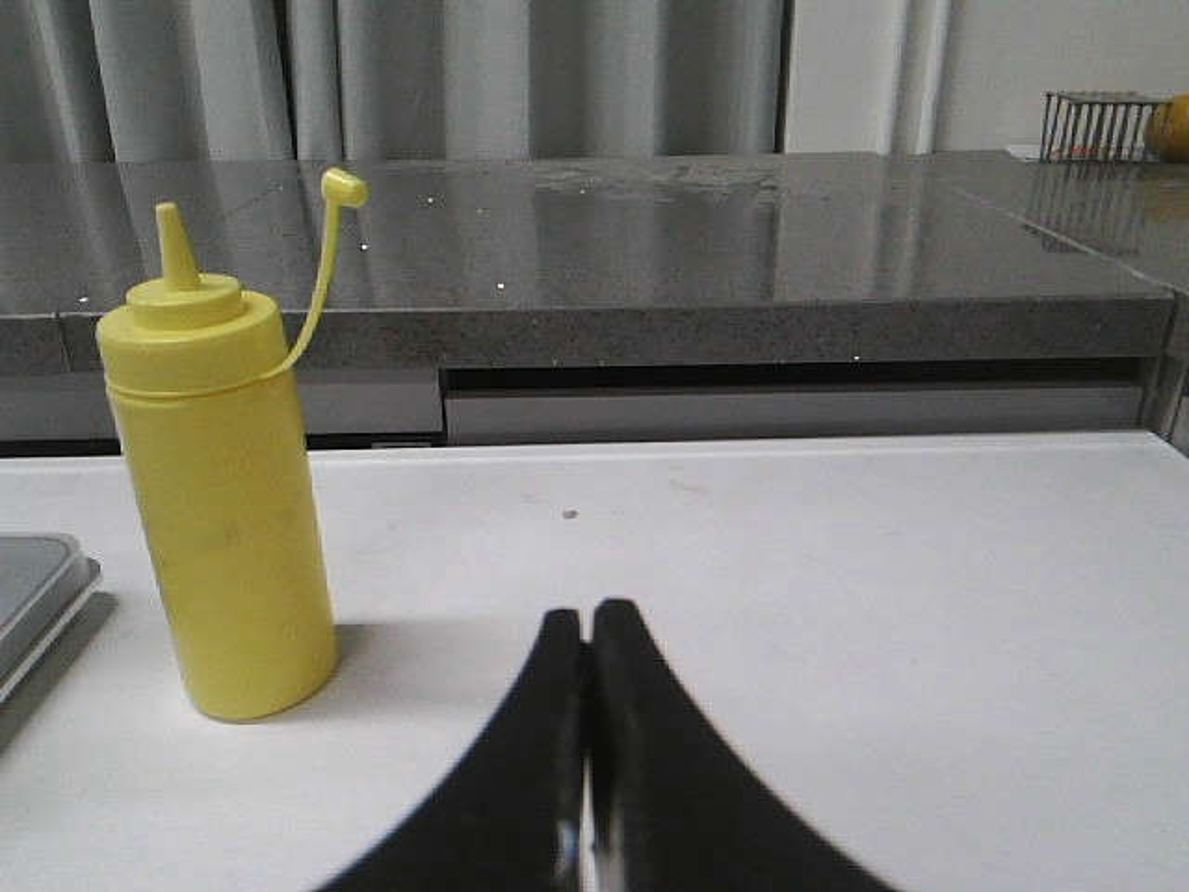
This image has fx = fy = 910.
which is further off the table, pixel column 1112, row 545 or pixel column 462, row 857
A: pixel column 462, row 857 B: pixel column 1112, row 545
A
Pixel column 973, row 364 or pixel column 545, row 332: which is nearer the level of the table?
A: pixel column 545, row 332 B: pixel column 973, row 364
B
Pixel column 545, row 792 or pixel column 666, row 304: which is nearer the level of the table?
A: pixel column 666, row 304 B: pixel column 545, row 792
A
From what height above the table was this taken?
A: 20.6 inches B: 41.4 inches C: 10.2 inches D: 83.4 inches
C
